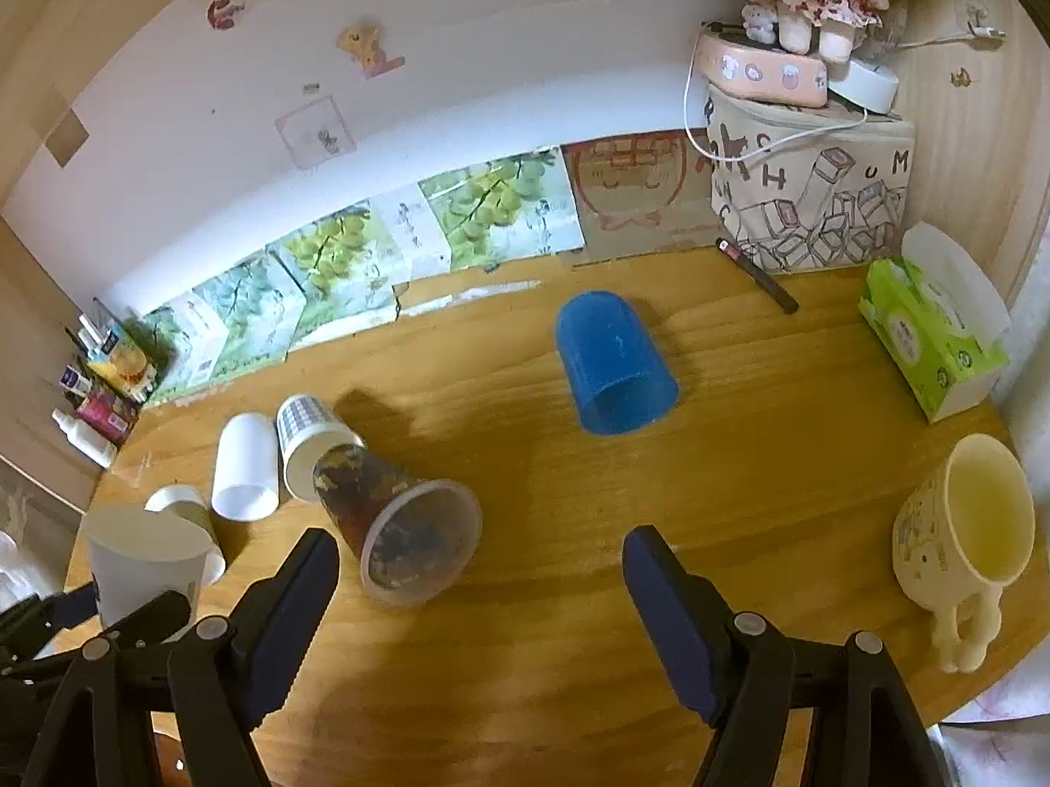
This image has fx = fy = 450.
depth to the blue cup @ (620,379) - 27.3 cm
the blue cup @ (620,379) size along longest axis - 10.9 cm
